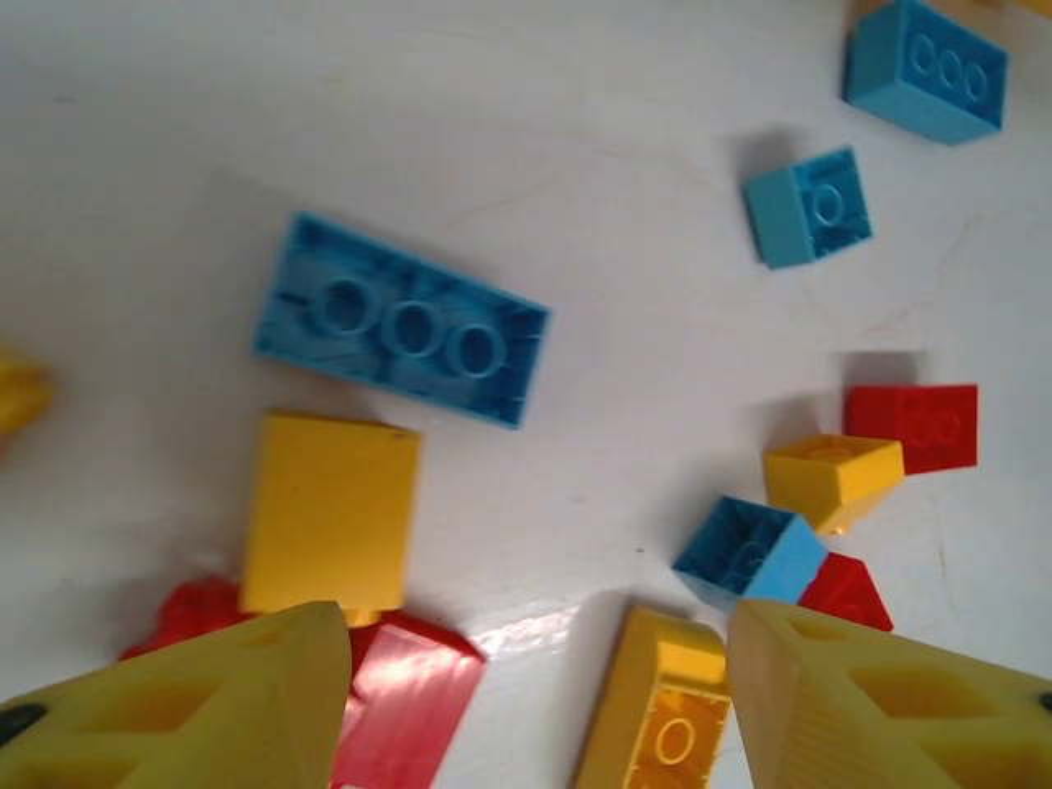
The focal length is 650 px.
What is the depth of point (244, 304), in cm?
15.2
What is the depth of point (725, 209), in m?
0.216
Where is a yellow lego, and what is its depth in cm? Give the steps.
Location: (337, 480)
Edges: (253, 510), (408, 530)
Apparent size = √((408 - 253)² + (530 - 510)²) = 156 px
True size ≈ 3.1 cm
Depth = focal length × true size / apparent size = 650 × 3.1 / 156 = 12.9 cm
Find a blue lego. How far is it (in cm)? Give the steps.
Location: (367, 313)
Edges: (276, 281), (535, 362)
Apparent size = √((535 - 276)² + (362 - 281)²) = 271 px
True size ≈ 6.2 cm
Depth = focal length × true size / apparent size = 650 × 6.2 / 271 = 14.9 cm
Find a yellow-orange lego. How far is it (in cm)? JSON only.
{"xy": [827, 477], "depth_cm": 20.3}
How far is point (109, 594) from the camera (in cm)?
14.1
